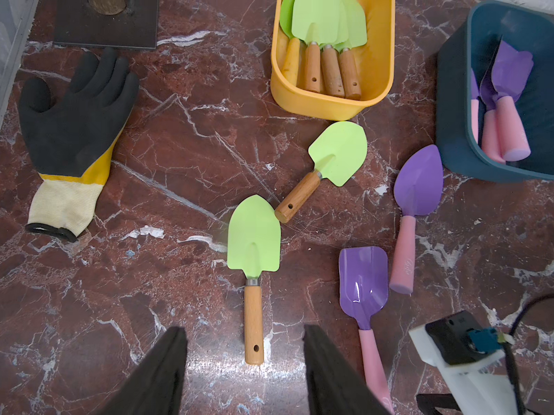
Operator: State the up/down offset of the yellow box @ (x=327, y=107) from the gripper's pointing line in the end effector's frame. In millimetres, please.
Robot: 58 up
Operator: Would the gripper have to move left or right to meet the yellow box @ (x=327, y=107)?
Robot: right
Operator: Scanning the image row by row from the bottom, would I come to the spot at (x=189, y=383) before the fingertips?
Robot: Yes.
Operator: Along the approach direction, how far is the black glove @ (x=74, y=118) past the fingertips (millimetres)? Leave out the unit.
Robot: 240
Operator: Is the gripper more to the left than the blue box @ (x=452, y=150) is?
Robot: Yes.
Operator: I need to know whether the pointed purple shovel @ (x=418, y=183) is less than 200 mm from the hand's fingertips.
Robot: No.
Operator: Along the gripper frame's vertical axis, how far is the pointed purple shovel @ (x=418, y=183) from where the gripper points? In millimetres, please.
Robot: 42 down
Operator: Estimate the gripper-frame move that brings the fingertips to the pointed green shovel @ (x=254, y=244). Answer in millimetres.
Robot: 15 to the right, 99 down and 200 forward
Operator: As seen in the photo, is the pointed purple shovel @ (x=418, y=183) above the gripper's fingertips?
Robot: Yes.
